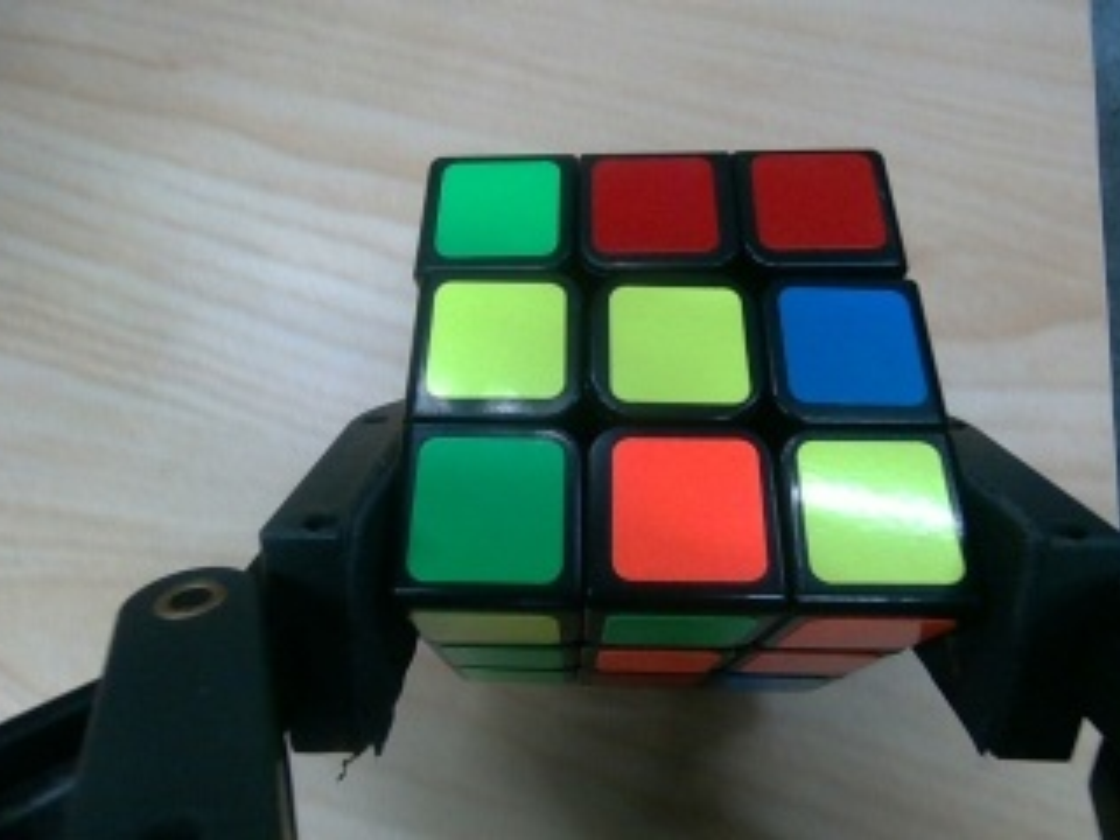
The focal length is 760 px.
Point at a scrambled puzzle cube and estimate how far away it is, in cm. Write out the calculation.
Location: (677, 386)
Edges: (411, 420), (943, 420)
Size in the image = 943 - 411 = 532 px
Real size ≈ 5.2 cm
Depth = focal length * real size / size in the image = 760 * 5.2 / 532 = 7.4 cm
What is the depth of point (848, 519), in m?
0.071
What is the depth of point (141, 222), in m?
0.165
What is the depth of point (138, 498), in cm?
13.9
